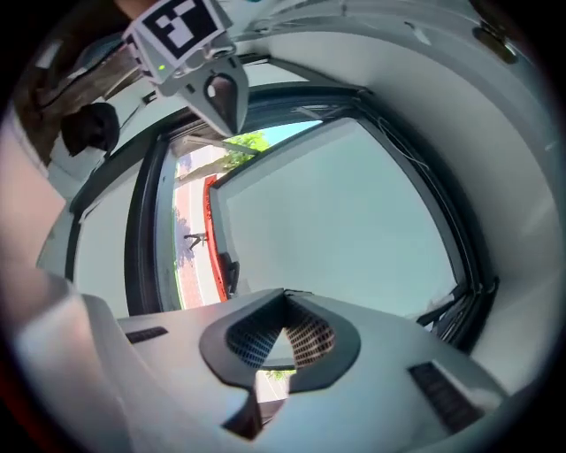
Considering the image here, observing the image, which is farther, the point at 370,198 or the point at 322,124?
the point at 322,124

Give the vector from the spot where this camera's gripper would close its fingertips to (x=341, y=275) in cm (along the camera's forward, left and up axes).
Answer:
(26.1, -18.1, -10.4)

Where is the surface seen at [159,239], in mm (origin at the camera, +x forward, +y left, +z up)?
(253, 299, -38)

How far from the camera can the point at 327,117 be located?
1.521 feet

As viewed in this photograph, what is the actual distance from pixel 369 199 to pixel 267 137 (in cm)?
47.1

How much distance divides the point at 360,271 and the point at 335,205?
0.724 feet

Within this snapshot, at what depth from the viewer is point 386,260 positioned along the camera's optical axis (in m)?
0.337

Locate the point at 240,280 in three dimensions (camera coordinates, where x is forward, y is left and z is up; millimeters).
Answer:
(462, 162, -214)

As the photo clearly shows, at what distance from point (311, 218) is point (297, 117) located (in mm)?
408

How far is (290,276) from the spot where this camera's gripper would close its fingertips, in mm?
331

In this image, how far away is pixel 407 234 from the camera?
0.330 meters

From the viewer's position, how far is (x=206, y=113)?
132 millimetres

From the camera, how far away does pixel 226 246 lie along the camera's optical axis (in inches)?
20.13

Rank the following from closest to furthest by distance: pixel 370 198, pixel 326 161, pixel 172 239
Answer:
pixel 172 239 → pixel 370 198 → pixel 326 161

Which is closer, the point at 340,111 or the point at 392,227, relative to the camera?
the point at 392,227

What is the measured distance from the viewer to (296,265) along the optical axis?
0.417 metres

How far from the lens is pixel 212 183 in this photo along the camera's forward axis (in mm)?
588

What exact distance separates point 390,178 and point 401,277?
13.02 inches

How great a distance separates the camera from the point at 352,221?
0.397m

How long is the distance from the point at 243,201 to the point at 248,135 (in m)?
0.271

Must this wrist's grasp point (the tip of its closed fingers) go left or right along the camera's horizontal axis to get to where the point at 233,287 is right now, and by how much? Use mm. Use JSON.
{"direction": "left", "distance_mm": 152}

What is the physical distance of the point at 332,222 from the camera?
417 mm

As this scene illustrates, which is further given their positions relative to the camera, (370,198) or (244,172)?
(244,172)

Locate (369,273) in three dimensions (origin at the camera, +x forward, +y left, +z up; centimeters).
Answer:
(34.4, -25.4, -15.0)

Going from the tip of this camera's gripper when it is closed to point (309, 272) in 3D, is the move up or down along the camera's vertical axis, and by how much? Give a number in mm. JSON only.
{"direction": "down", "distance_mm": 102}

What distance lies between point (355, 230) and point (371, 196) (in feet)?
0.430

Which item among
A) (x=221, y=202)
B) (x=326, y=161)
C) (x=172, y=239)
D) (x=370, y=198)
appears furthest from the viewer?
(x=221, y=202)
